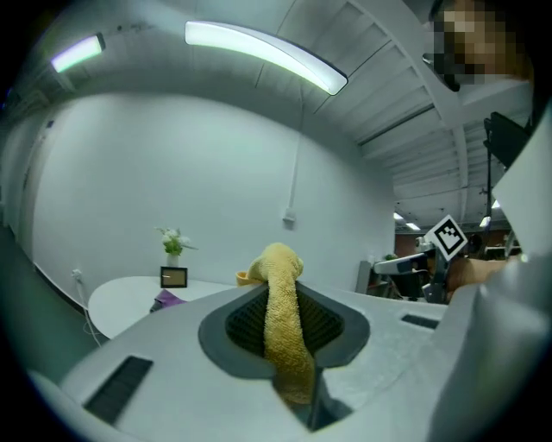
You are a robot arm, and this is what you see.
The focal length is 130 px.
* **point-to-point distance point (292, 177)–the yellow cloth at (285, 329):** 107.5 centimetres
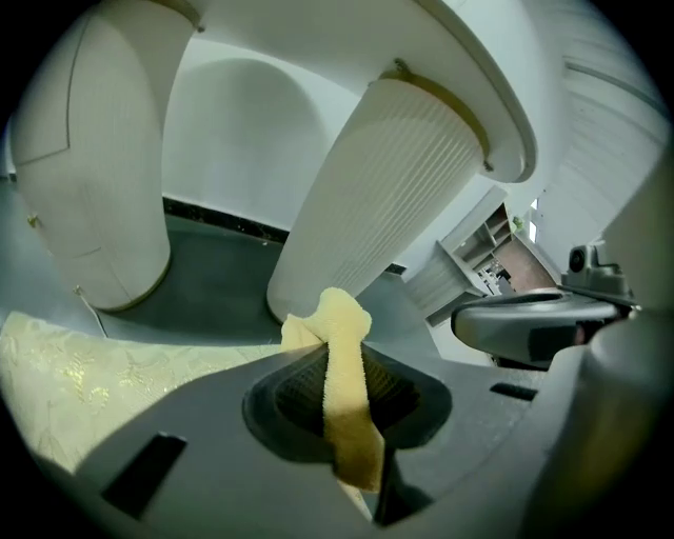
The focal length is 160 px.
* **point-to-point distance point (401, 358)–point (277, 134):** 70.3 centimetres
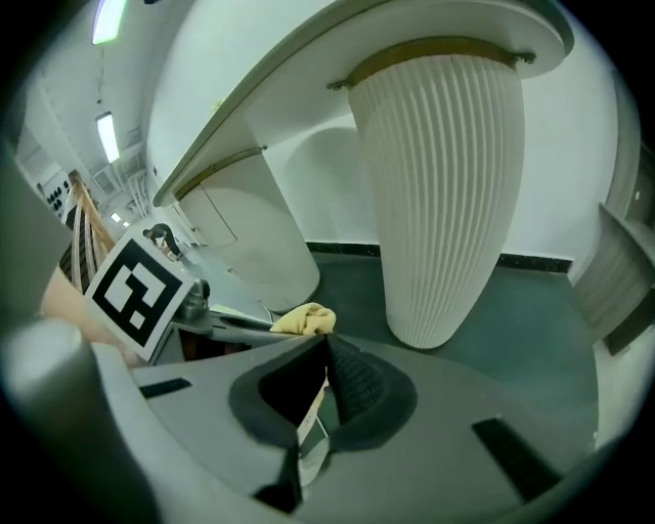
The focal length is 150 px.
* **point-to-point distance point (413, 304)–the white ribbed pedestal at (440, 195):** 26.0 centimetres
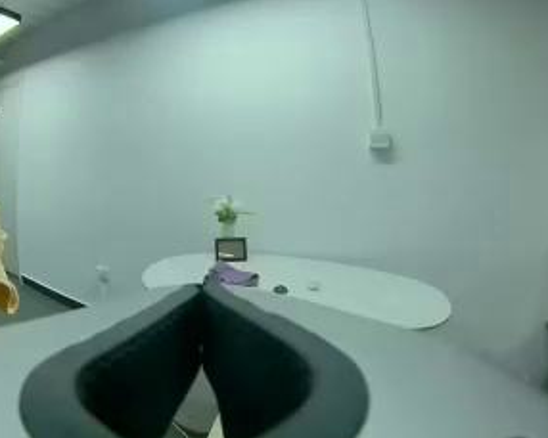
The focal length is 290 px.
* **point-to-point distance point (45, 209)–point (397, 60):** 267.6 centimetres
